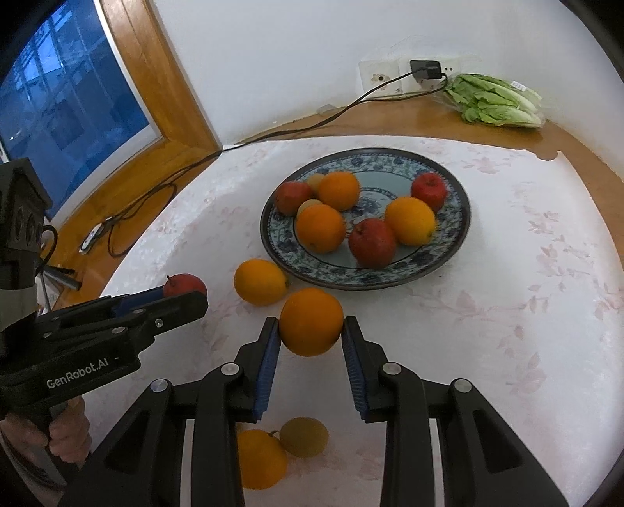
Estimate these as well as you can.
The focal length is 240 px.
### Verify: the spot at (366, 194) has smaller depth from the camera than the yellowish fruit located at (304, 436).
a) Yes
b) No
b

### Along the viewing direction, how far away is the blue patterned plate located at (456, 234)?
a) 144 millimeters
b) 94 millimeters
a

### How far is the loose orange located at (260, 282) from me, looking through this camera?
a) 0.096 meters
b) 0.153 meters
b

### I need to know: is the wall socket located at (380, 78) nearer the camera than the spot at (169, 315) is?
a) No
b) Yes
a

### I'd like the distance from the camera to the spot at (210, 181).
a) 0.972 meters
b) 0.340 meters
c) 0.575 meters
b

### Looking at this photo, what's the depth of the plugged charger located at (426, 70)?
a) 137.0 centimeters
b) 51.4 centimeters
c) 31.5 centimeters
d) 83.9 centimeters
c

